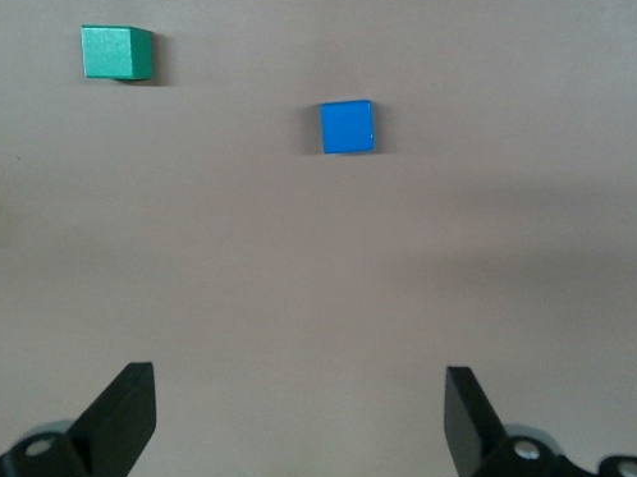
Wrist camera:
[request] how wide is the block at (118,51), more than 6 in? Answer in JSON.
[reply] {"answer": false}
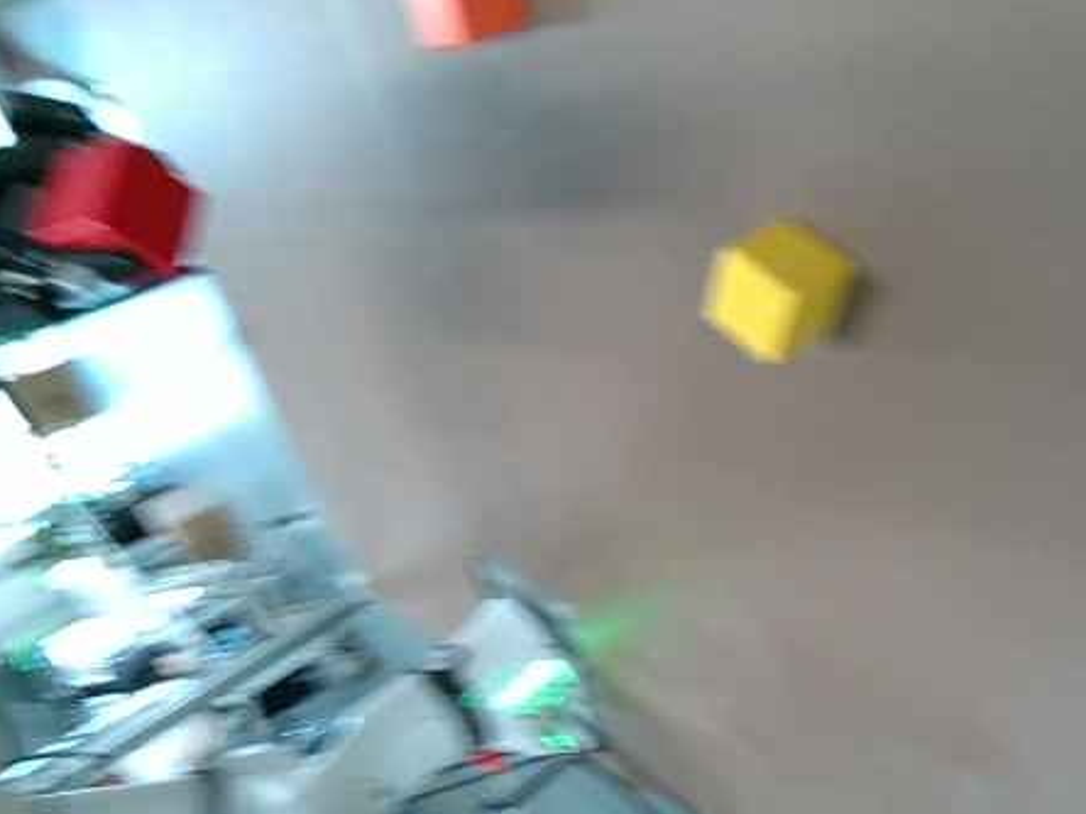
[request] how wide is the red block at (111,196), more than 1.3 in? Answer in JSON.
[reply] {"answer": true}
